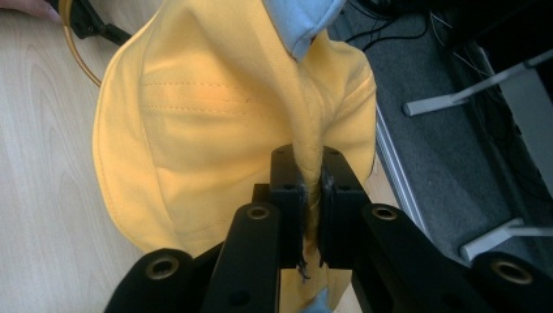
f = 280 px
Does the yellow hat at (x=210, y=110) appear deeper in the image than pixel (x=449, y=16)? No.
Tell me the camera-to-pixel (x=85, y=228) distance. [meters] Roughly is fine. Roughly 0.34 m.
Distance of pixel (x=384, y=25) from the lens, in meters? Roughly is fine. Roughly 1.56 m.
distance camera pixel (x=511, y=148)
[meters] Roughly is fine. Roughly 1.71 m.
